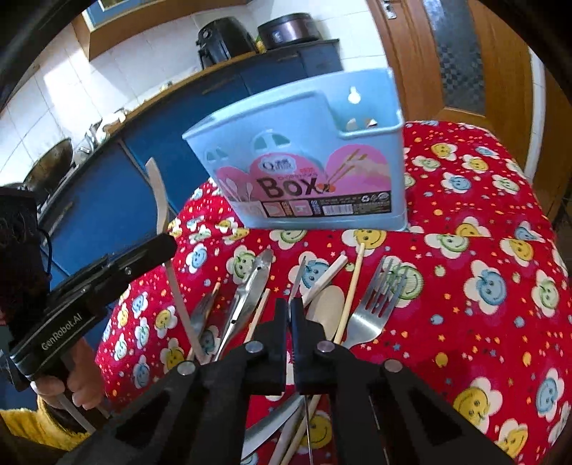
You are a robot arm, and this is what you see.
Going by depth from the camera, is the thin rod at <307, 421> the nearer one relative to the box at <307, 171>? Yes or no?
yes

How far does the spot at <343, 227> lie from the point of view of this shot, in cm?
The camera is 20.0 centimetres from the spot at <343, 227>.

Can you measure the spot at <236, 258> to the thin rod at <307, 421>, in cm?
Just about 16.8 centimetres.

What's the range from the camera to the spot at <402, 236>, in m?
Maybe 0.165 metres.

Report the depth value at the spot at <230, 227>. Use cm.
I'd say 29.2 centimetres.

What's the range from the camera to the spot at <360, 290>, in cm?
Somewhere near 15.9 centimetres.

